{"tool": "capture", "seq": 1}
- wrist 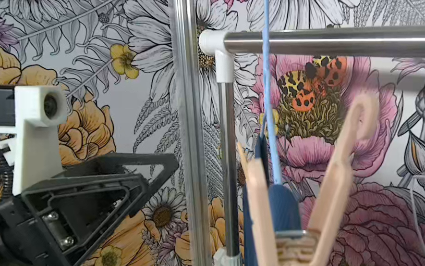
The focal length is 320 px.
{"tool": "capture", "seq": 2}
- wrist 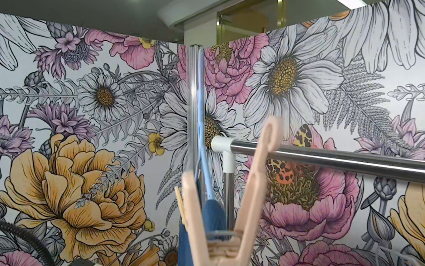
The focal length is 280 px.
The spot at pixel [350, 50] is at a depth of 538 millimetres.
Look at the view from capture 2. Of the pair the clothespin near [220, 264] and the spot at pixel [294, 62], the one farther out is the spot at pixel [294, 62].
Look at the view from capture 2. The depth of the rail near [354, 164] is 318 millimetres.
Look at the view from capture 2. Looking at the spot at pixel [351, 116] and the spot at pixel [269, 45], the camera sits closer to the spot at pixel [351, 116].
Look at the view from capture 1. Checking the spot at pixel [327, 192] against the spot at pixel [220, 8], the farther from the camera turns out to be the spot at pixel [220, 8].
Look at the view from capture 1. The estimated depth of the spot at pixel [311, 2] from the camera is 522 millimetres.
